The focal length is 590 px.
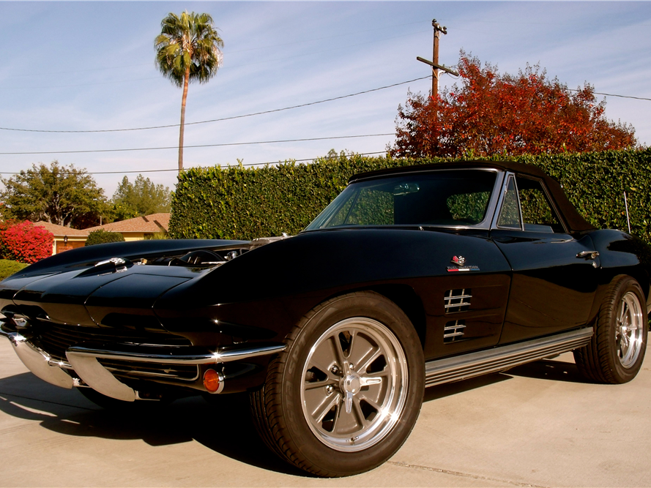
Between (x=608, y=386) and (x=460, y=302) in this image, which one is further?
(x=608, y=386)

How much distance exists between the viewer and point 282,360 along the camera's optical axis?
2302mm

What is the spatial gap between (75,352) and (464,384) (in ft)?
9.15

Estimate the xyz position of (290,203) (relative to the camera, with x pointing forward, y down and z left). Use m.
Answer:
(10.32, -0.72, 0.61)

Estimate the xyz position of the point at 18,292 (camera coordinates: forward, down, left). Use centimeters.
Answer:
(297, 24, 153)

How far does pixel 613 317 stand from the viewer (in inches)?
165

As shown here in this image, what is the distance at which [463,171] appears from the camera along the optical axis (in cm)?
376

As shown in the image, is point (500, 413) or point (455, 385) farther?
point (455, 385)

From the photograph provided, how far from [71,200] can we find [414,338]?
58.6 metres

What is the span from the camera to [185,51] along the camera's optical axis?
2946cm

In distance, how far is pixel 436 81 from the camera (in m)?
18.0

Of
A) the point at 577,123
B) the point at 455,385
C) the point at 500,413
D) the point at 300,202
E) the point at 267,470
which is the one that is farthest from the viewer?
the point at 577,123

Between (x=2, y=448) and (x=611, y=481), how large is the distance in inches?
115

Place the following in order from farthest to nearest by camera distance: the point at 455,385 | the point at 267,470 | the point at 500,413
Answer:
the point at 455,385 > the point at 500,413 > the point at 267,470

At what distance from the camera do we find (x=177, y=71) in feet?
97.0

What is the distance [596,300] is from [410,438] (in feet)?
6.21

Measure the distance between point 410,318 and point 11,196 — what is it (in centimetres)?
5940

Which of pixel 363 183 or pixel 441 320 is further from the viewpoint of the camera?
pixel 363 183

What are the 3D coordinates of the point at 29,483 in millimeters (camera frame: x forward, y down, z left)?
(2530, 1022, 1259)

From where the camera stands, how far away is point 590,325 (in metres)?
4.17

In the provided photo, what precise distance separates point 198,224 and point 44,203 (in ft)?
160

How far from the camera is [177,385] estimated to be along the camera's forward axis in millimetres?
2322

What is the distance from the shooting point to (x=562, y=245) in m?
3.90
